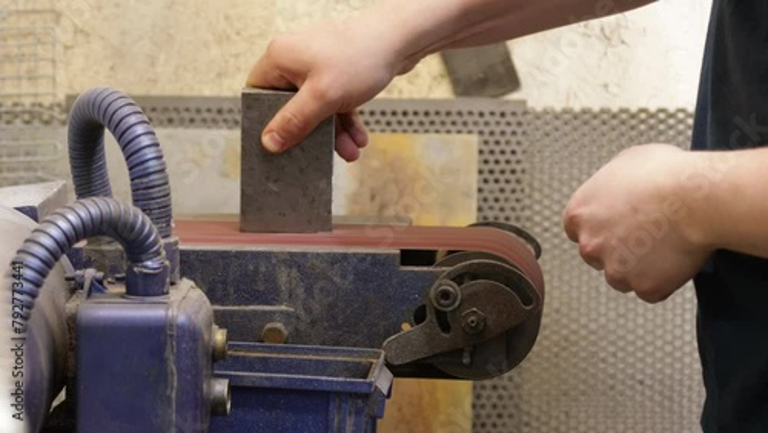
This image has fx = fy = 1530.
Does the metal block near column 283, row 174 measure wider than 0.2 meters across? Reply YES or NO.

NO

Give me the direct distance from the metal block near column 283, row 174 to the abrasive sanding belt near column 377, row 240. In m, please. Roughly is fine. Digits only.

0.1

